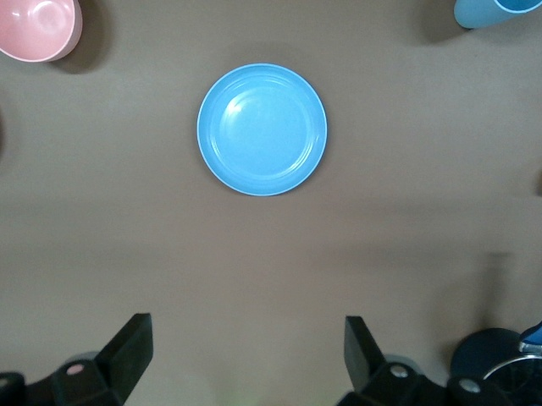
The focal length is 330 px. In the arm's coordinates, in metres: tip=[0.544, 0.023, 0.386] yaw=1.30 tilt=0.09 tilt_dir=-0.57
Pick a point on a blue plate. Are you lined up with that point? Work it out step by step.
Blue plate: at (262, 126)
Going straight down, the gripper lands at: (269, 196)
Offset right in the picture ≈ -0.010 m
Offset up in the picture ≈ 0.110 m
Picture right, in the arm's axes = (cos(yaw), sin(yaw)) = (cos(1.30), sin(1.30)) = (0.267, 0.964)
Picture up, in the arm's axes = (-sin(yaw), cos(yaw)) = (-0.964, 0.267)
Move = offset right × picture right + offset up × picture up = -0.010 × (0.267, 0.964) + 0.110 × (-0.964, 0.267) = (-0.109, 0.020) m
New position = tip + move = (0.544, 0.023) + (-0.109, 0.020) = (0.435, 0.043) m
Distance to move = √((-0.109)² + 0.020²) = 0.111 m
Lined up (within 0.02 m)? 0.111 ≥ 0.02, so no
